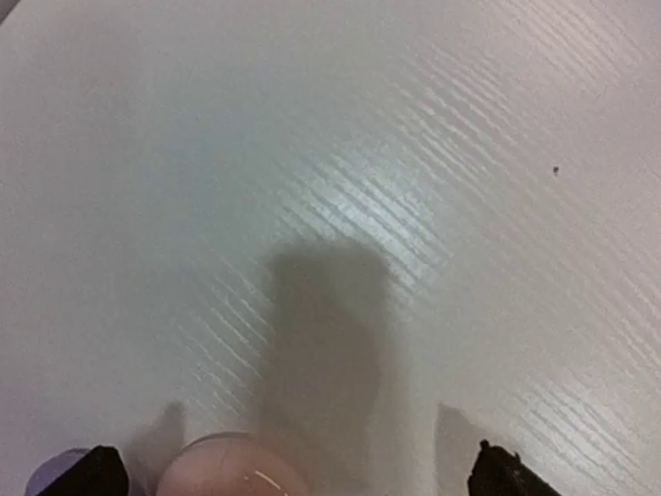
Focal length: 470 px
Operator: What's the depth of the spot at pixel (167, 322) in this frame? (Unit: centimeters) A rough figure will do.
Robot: 14 centimeters or so.
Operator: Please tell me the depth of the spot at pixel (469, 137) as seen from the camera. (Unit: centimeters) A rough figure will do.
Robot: It's roughly 14 centimeters from the lens.
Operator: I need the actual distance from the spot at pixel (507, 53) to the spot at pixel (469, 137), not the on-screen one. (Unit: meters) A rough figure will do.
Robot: I get 0.03 meters.
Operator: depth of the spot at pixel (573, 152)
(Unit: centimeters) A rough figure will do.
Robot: Somewhere near 14 centimeters.
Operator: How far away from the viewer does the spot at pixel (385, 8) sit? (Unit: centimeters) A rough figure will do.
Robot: Estimated at 14 centimeters.
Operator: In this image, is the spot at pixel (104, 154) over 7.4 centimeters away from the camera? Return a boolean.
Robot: true
